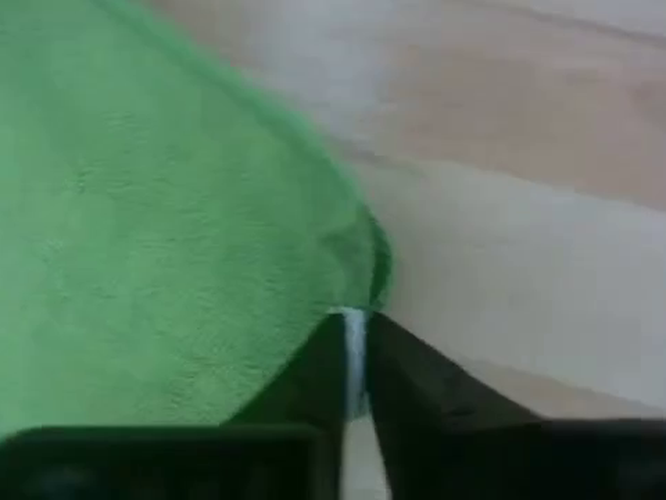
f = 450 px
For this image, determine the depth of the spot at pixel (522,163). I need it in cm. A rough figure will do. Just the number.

10

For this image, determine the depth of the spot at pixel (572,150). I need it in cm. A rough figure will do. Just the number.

10

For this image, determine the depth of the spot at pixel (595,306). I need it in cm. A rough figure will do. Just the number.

11

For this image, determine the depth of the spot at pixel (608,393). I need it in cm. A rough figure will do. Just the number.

11

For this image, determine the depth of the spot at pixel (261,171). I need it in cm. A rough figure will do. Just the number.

11

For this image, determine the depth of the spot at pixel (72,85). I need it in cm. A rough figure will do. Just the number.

11

